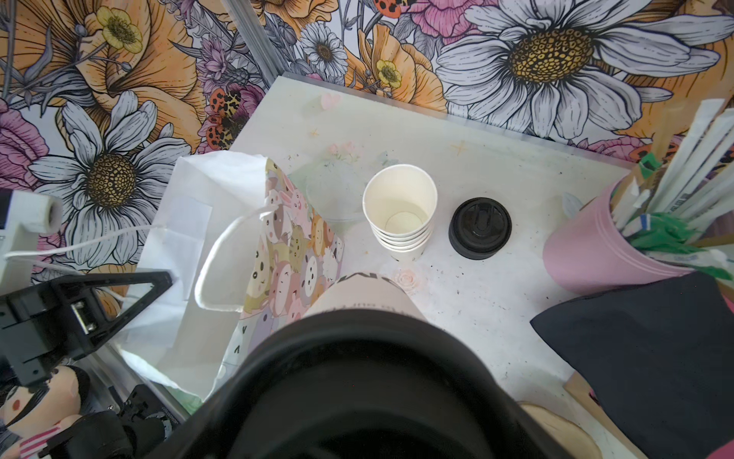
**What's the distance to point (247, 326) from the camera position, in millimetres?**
roughly 211 millimetres

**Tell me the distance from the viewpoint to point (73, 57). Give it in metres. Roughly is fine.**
roughly 0.42 metres

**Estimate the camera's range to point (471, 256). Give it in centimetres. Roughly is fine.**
roughly 43 centimetres

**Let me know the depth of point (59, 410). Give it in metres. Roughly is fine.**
roughly 0.44 metres

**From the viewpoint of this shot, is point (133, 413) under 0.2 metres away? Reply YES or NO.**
NO

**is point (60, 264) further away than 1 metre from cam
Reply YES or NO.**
NO

